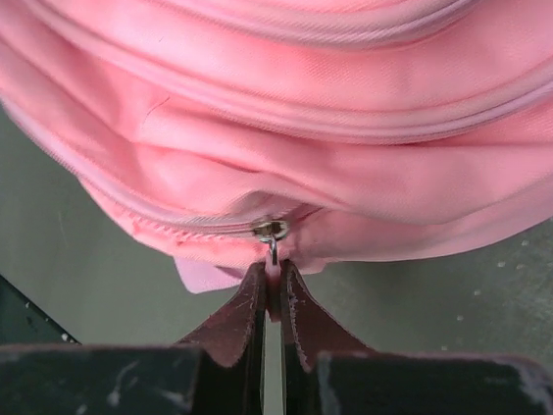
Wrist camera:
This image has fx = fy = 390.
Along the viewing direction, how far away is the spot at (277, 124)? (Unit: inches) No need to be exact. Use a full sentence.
Looking through the camera, the spot at (277, 124) is about 5 inches away.
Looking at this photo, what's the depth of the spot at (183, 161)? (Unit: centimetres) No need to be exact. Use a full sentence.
The spot at (183, 161) appears at a camera distance of 13 centimetres.
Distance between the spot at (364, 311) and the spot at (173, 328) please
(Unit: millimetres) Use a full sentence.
The 3D distance between the spot at (364, 311) and the spot at (173, 328) comes to 123 millimetres.
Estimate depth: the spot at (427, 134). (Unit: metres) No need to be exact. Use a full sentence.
From where the picture was taken, the spot at (427, 134) is about 0.11 metres away.
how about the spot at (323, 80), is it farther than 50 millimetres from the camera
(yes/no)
Yes
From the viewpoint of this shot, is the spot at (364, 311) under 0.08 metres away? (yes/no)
No
